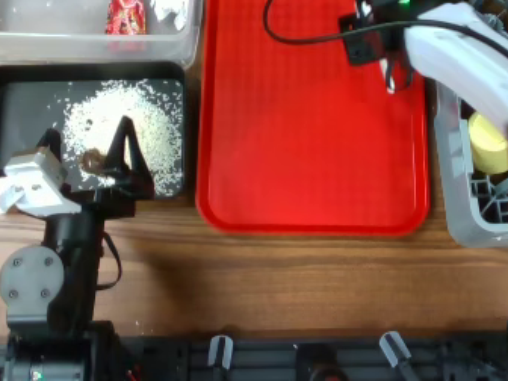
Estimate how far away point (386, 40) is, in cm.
65.5
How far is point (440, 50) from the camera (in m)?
0.602
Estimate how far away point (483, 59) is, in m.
0.562
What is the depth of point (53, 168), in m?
0.765
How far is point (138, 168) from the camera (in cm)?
72.9
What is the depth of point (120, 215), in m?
0.721
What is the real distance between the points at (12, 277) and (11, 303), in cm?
2.2
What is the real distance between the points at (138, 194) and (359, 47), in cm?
31.1
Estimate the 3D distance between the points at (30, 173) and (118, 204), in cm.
11.0
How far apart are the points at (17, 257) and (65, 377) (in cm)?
12.0
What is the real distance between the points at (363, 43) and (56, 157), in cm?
37.8
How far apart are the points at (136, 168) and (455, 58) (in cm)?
35.2
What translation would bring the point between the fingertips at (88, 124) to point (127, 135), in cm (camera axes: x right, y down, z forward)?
4.8, 1.1, -2.0
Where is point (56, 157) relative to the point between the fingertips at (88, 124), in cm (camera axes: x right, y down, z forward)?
-4.0, 3.7, 1.5
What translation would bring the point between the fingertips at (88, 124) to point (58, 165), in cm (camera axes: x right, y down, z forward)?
-3.9, 4.6, 1.7
